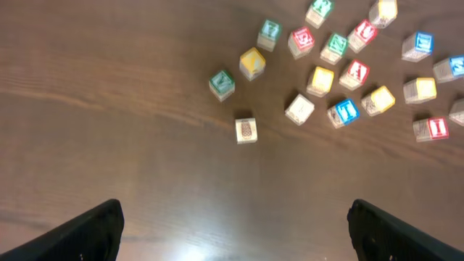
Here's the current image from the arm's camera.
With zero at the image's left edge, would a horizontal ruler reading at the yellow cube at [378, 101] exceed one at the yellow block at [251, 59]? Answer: Yes
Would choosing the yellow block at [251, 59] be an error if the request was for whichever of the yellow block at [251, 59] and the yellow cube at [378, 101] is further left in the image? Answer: No
